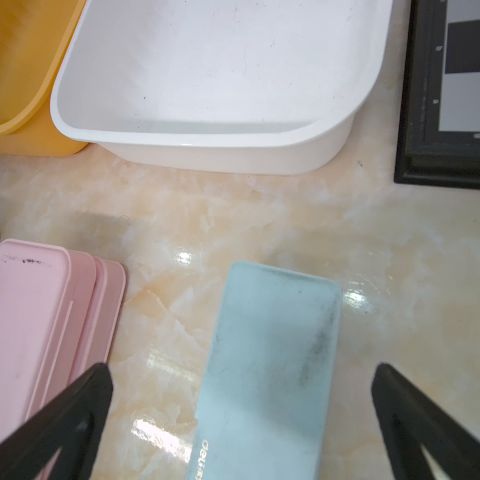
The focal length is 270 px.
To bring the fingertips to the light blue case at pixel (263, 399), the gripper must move 9 mm to the right, 41 mm down and 22 mm forward.
